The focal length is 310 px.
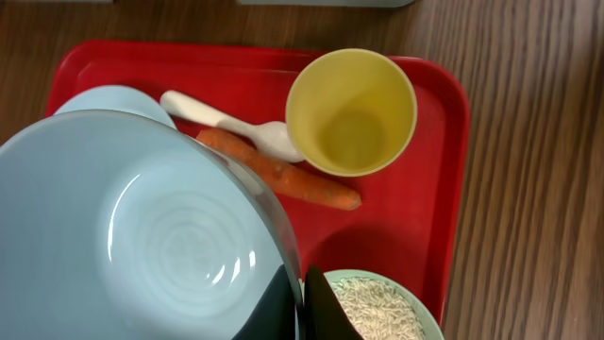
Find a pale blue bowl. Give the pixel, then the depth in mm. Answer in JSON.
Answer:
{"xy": [142, 237], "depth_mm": 134}

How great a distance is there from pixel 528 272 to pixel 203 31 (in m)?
0.354

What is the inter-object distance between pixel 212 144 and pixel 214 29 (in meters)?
0.133

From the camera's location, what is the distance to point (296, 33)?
284mm

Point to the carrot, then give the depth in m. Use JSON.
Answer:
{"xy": [284, 175], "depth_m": 0.244}

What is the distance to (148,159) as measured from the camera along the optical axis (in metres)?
0.123

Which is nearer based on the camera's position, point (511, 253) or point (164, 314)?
point (164, 314)

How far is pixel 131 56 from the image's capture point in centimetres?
31.5

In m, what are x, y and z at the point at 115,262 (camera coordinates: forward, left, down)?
(0.133, 0.082, 0.040)

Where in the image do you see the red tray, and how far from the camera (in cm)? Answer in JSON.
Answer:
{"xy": [434, 190], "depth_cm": 24.3}

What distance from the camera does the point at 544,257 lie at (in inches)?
8.86

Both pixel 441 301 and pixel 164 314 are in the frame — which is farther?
pixel 441 301

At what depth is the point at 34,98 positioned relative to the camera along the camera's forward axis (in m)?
0.349

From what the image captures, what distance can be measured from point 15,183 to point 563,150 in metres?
0.319

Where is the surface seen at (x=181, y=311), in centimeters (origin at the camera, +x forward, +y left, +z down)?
(13.6, 5.4, 6.3)

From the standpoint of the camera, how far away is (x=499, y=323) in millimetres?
227

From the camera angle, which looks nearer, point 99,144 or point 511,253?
point 99,144

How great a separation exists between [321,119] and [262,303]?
0.181 meters

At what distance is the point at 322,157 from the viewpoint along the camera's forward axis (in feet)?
0.698

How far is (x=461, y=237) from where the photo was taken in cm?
23.9
